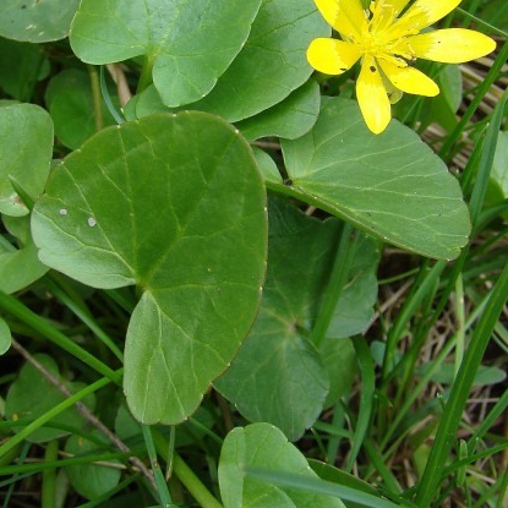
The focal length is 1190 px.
<question>Check whether the glossy green leaf at pixel (164, 246) measures more than 8.3 centimeters from side to side.</question>
<answer>no</answer>
<question>Please report the distance between the lens and the yellow flower at pixel (389, 26). Give it in cm. Number only.</question>
<answer>17.4</answer>
<question>How far does the yellow petal at pixel (452, 45) extend at its longest (cm)? Number only.</question>
<answer>1.2</answer>
